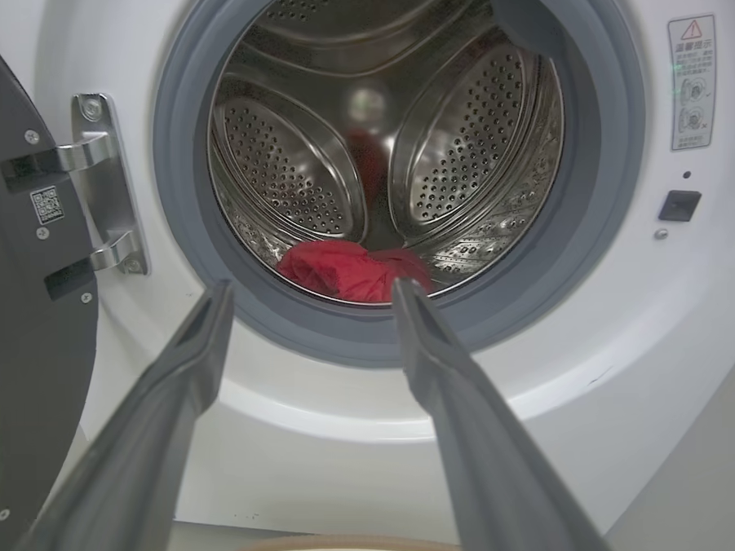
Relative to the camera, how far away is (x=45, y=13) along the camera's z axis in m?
0.212

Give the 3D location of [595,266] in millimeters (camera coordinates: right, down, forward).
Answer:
(177, -7, 334)

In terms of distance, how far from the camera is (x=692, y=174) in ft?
0.964

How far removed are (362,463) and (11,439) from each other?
0.313m

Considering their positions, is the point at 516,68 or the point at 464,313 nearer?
the point at 464,313

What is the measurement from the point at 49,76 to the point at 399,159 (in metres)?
0.525

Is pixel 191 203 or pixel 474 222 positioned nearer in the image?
pixel 191 203

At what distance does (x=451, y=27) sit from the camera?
22.88 inches

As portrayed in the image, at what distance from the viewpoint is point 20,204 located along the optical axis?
0.211 meters

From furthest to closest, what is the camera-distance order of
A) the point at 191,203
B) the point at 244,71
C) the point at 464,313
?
the point at 244,71 → the point at 464,313 → the point at 191,203

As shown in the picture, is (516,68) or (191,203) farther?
(516,68)

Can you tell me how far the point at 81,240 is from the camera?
0.253m

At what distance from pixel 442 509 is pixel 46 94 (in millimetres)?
552

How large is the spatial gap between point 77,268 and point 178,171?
0.323 ft

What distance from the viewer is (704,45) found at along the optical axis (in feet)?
0.822

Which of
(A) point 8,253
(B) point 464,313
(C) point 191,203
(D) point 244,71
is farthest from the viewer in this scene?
(D) point 244,71

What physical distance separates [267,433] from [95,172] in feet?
0.951

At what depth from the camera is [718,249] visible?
0.310 metres

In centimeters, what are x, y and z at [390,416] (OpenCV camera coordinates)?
(2.2, 14.5, 41.8)

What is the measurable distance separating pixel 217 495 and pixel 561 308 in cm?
43.3

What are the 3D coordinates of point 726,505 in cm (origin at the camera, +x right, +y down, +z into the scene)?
(53.2, 34.2, 63.1)

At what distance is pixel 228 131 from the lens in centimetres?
64.6

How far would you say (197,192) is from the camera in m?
0.296
